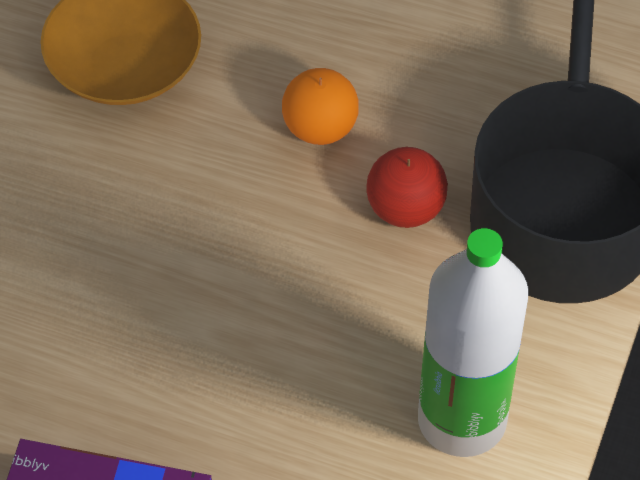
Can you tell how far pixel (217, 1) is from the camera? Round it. Approx. 2.3 metres
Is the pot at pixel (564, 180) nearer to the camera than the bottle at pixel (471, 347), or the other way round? The bottle
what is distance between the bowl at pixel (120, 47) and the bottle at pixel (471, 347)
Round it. Approx. 0.6 metres
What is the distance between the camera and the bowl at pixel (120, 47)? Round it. Approx. 2.3 metres
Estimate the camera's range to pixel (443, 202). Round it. Approx. 2.2 metres
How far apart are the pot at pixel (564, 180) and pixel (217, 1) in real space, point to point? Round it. Approx. 0.4 metres
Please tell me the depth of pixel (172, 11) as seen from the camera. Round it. Approx. 2.3 metres
